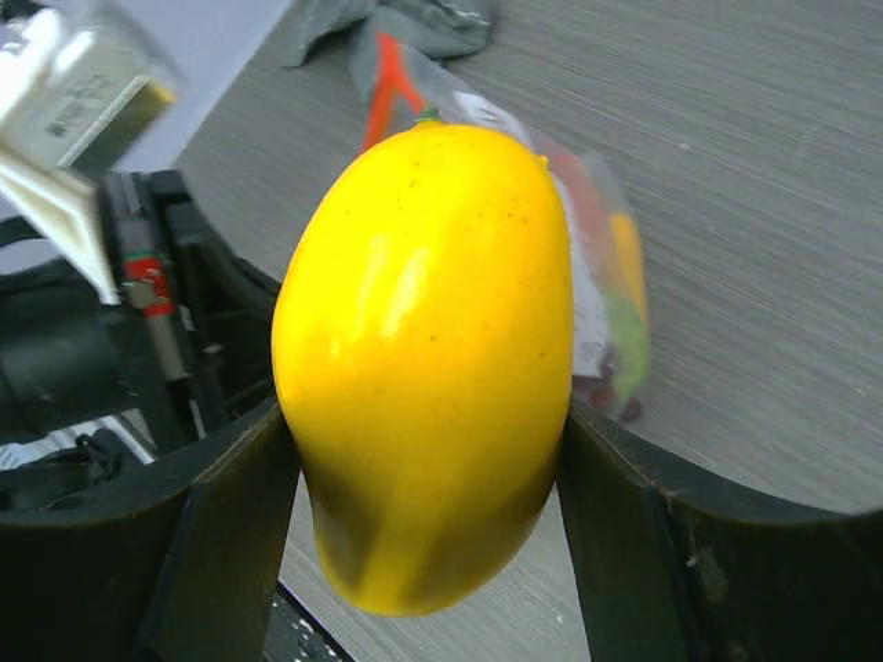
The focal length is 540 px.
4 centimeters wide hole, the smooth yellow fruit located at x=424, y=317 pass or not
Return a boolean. false
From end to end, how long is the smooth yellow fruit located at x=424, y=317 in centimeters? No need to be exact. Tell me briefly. Somewhere around 11 centimeters.
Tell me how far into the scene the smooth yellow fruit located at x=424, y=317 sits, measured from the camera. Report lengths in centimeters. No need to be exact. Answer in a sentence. The depth is 10 centimeters.
